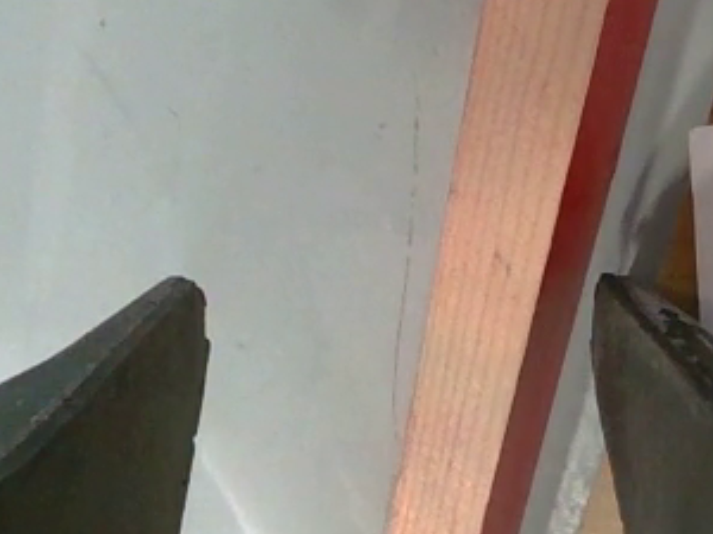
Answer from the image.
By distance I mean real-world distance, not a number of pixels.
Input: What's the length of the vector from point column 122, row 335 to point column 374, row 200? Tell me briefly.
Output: I'd say 0.066 m.
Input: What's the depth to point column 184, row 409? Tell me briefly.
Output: The depth is 0.133 m.
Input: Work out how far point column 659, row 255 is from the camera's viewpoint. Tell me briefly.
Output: Somewhere near 0.141 m.
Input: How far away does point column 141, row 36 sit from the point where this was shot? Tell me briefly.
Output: 0.189 m or so.
